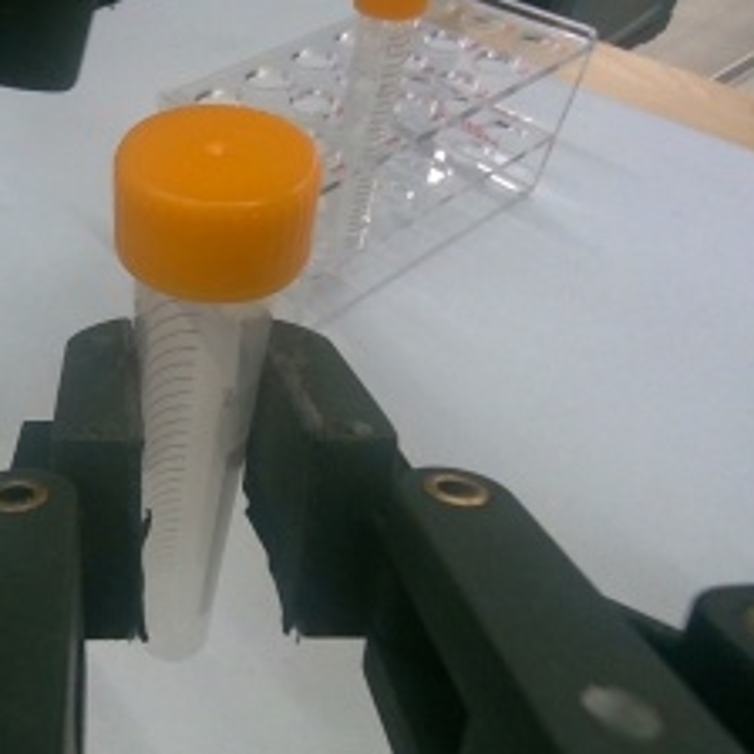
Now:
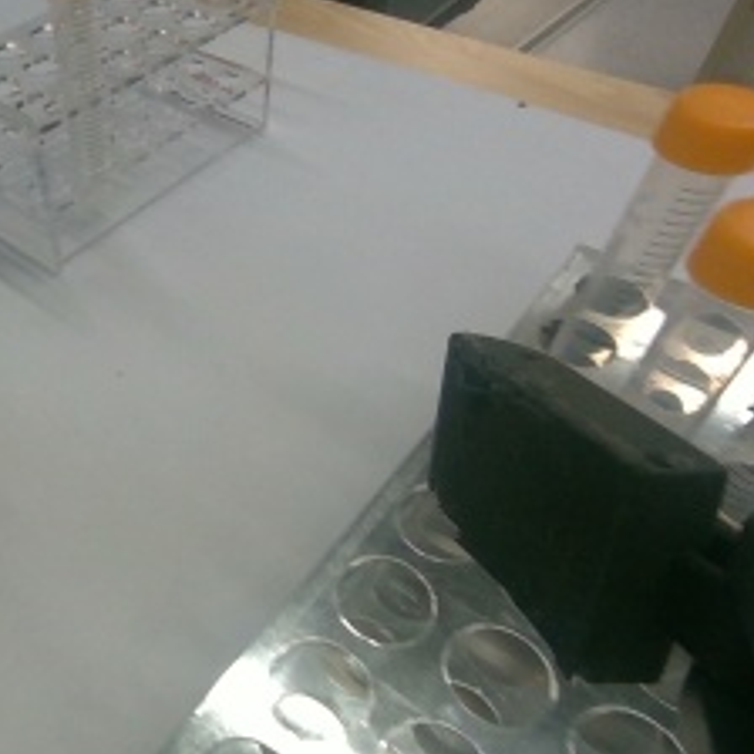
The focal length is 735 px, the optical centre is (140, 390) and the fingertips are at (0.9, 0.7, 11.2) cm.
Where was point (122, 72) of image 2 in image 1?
[415, 126]
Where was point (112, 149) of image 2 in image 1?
[374, 213]
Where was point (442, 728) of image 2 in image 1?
out of view
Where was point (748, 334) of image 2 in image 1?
out of view
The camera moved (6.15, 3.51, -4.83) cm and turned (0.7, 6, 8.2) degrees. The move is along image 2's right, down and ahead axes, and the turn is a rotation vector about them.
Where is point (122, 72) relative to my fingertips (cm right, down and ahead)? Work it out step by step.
In image 1: (415, 126)
Lens distortion: small
Without the rotation = (415, 126) rotated by (-0.7, -6, -8.2) degrees = (292, 114)
Parallax in x = 292 - 122 = 170 px
Pixels from centre = 292 - 140 = 152 px
Depth = (focal length × move right - pixels from centre × move ahead) / parallax = (735 × 6.15 - 152 × (-4.83)) / 170 = (4520.25 - (-734.16)) / 170 = 5254.41 / 170 = 30.9 cm
Right of the camera = (x - centre x) × depth / focal length = (122 - 140) × 30.9 / 735 = -0.8 cm
Down from the camera = (y - centre y) × depth / focal length = (72 - 390) × 30.9 / 735 = -13.4 cm
Offset = (right, down, depth) - fingertips = (-0.8, -13.4, 30.9) - (0.9, 0.7, 11.2) = (-1.7, -14.1, 19.7) cm
Between the fingers? no
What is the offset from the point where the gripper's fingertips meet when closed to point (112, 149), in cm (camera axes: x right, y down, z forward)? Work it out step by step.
In image 1: (374, 213)
Lens distortion: small
Without the rotation = (374, 213) rotated by (-0.7, -6, -8.2) degrees = (265, 202)
Parallax in x = 265 - 112 = 153 px
Pixels from centre = 265 - 140 = 125 px
Depth = (focal length × move right - pixels from centre × move ahead) / parallax = (735 × 6.15 - 125 × (-4.83)) / 153 = (4520.25 - (-603.75)) / 153 = 5124 / 153 = 33.5 cm
Right of the camera = (x - centre x) × depth / focal length = (112 - 140) × 33.5 / 735 = -1.3 cm
Down from the camera = (y - centre y) × depth / focal length = (149 - 390) × 33.5 / 735 = -11.0 cm
Offset = (right, down, depth) - fingertips = (-1.3, -11.0, 33.5) - (0.9, 0.7, 11.2) = (-2.2, -11.7, 22.3) cm
Between the fingers? no
